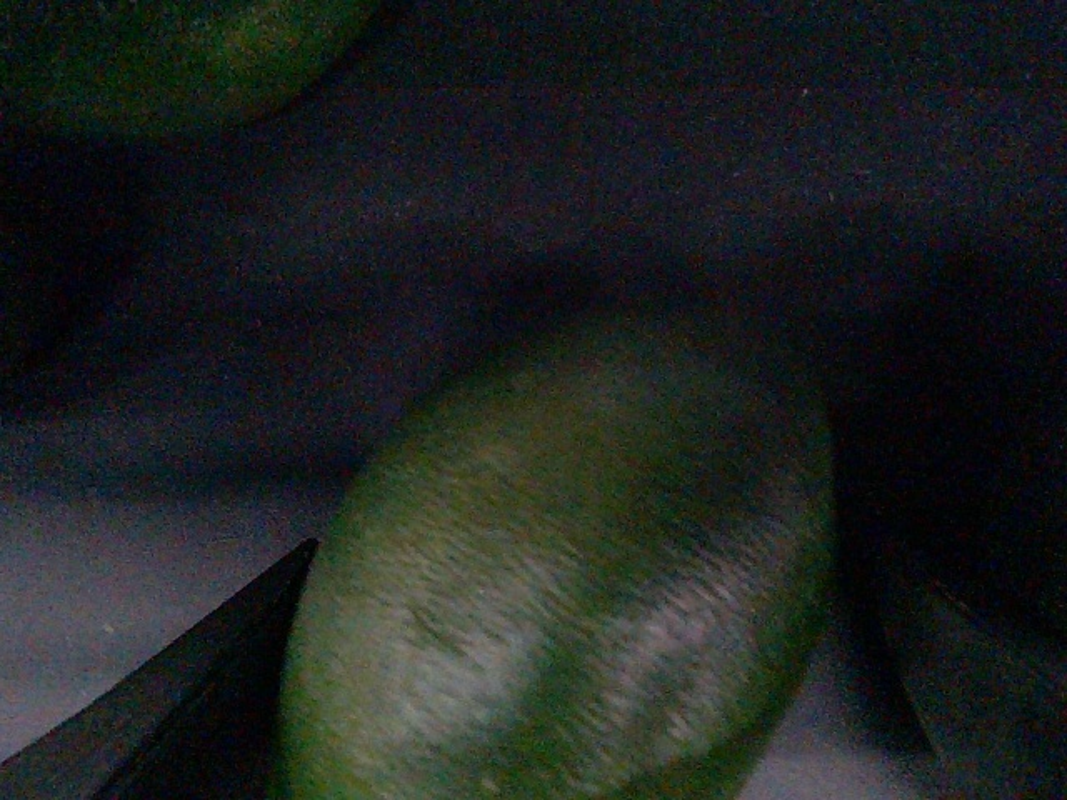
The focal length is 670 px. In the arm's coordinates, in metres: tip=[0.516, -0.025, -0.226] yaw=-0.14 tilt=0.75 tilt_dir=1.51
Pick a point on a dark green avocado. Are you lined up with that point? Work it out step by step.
Dark green avocado: pixel (567, 584)
Spot straight below the gripper: (586, 557)
Offset right in the picture ≈ -0.002 m
Offset up in the picture ≈ -0.002 m
Picture right, in the arm's axes = (cos(yaw), sin(yaw)) = (cos(-0.14), sin(-0.14)) = (0.990, -0.140)
Picture up, in the arm's axes = (-sin(yaw), cos(yaw)) = (0.140, 0.990)
Move = offset right · picture right + offset up · picture up = -0.002 · (0.990, -0.140) + (-0.002) · (0.140, 0.990) = (-0.002, -0.002) m
Target = tip + move = (0.516, -0.025) + (-0.002, -0.002) = (0.514, -0.027) m
Length of the move = √((-0.002)² + (-0.002)²) = 0.003 m
Lined up (within 0.02 m)? 0.003 < 0.02, so yes
